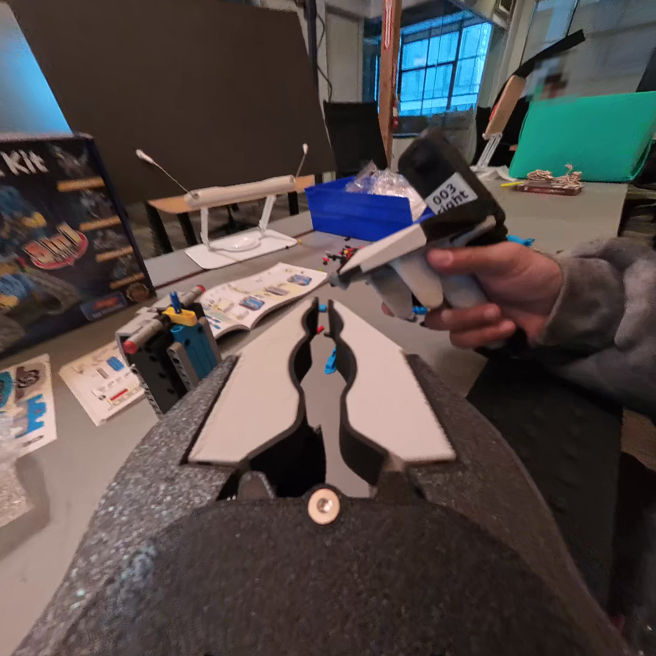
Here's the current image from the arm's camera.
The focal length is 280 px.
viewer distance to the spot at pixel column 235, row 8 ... 47.7 cm
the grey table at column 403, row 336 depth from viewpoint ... 34.1 cm
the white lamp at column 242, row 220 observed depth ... 277.2 cm
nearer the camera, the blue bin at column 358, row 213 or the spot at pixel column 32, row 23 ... the spot at pixel column 32, row 23
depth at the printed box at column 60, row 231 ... 34.0 cm
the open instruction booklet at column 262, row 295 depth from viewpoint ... 42.3 cm
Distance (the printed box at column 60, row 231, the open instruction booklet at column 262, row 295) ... 25.4 cm
